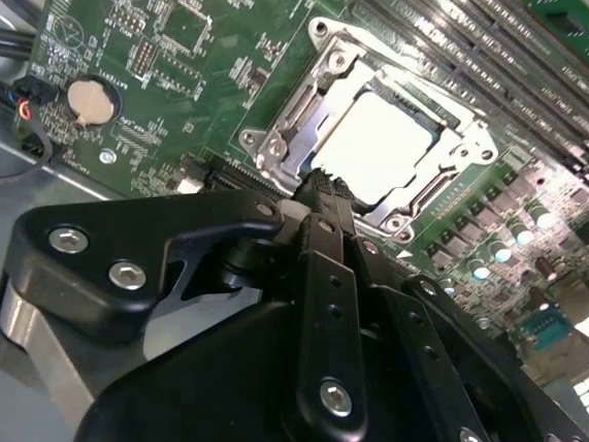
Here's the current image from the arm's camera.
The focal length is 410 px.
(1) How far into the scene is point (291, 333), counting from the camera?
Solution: Approximately 7.8 cm.
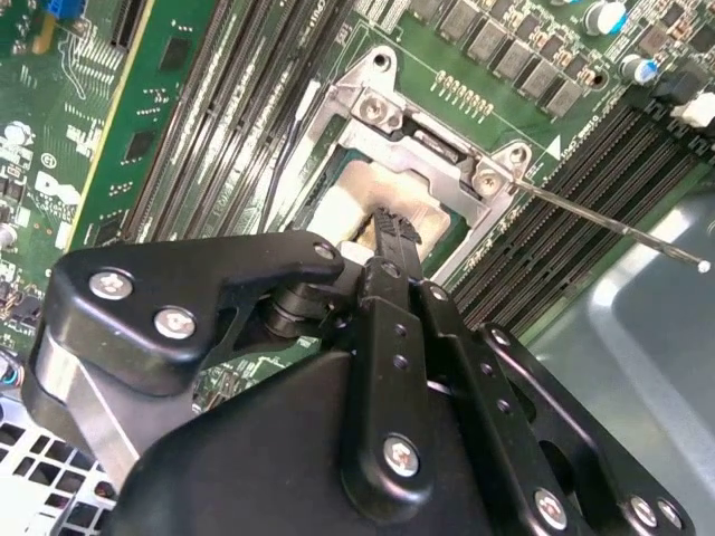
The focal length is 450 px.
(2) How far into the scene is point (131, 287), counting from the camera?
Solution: Approximately 7.1 cm.
